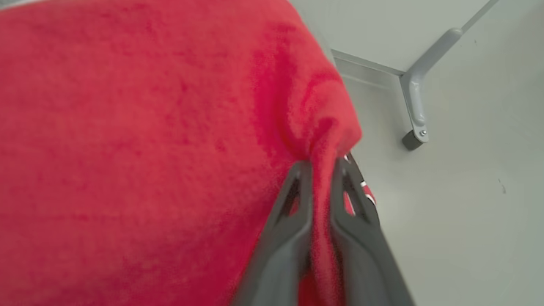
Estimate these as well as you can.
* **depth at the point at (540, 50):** 6.1 feet
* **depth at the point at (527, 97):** 5.0 feet
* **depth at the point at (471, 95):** 4.4 feet
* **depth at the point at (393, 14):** 2.5 feet
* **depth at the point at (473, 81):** 4.6 feet
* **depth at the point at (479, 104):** 4.4 feet
